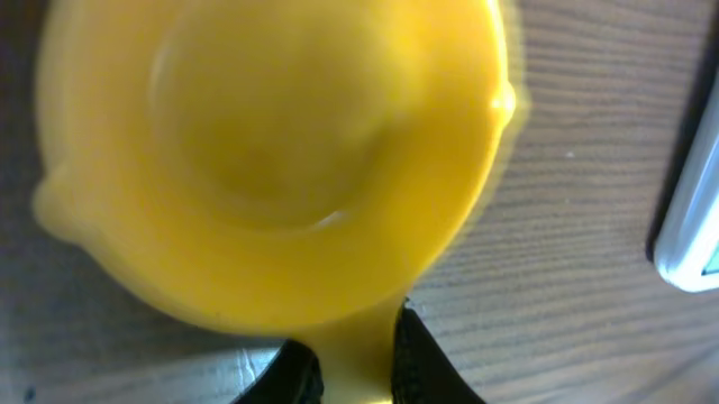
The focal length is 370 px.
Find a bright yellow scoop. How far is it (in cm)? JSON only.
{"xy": [271, 129], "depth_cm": 7.8}
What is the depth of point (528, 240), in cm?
11.6
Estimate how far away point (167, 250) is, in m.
0.077
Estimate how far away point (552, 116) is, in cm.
10.5
